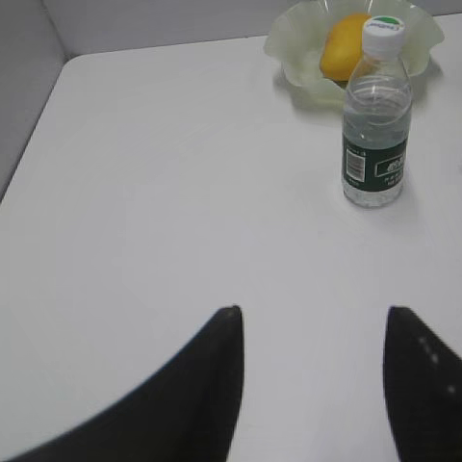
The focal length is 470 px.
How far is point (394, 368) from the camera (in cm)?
10.8
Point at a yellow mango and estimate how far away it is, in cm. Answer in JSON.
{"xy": [342, 55], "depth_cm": 55.5}
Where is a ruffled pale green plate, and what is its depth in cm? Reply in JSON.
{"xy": [298, 33], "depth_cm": 61.7}
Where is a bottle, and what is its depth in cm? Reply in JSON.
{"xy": [377, 93], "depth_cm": 36.7}
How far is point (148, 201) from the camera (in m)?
0.482
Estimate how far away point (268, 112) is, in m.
0.567
